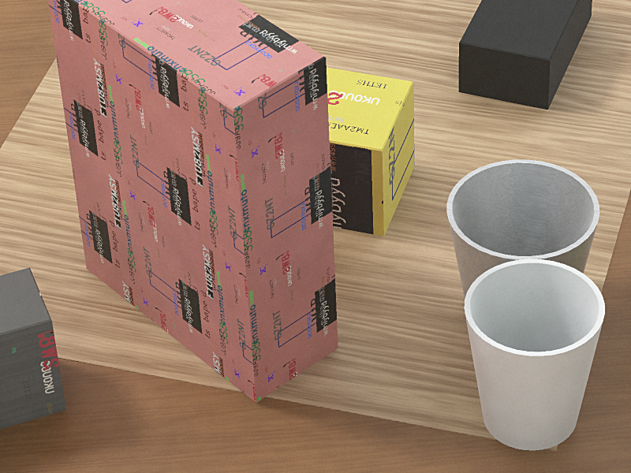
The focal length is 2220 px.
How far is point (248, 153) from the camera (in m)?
1.125
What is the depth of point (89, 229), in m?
1.297
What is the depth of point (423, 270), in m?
1.317
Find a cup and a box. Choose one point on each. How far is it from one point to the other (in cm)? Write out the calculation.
Cup: pixel (532, 321), depth ≈ 121.7 cm
Box: pixel (204, 177), depth ≈ 115.7 cm
Difference across the image ≈ 19.3 cm
Depth difference = 121.7 − 115.7 = 6.0 cm
Straight-line distance = √(difference across the image² + depth difference²) = √(19.3² + 6.0²) = 20.2 cm
